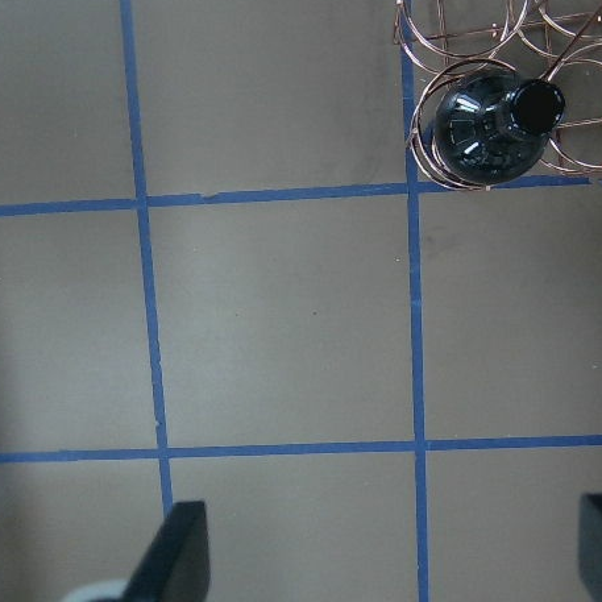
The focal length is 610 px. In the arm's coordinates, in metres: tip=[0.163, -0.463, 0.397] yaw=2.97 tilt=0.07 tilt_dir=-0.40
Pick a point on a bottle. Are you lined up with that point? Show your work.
Bottle: pixel (482, 115)
Where the gripper would land: (386, 314)
Error right in the picture ≈ 0.059 m
Error up in the picture ≈ 0.142 m
Picture right, in the arm's axes = (cos(yaw), sin(yaw)) = (cos(2.97), sin(2.97)) = (-0.985, 0.171)
Picture up, in the arm's axes = (-sin(yaw), cos(yaw)) = (-0.171, -0.985)
Move = error right × picture right + error up × picture up = 0.059 × (-0.985, 0.171) + 0.142 × (-0.171, -0.985) = (-0.082, -0.130) m
Target = tip + move = (0.163, -0.463) + (-0.082, -0.130) = (0.081, -0.593) m
Distance to move = √((-0.082)² + (-0.130)²) = 0.154 m
Lined up (within 0.02 m)? 0.154 ≥ 0.02, so no
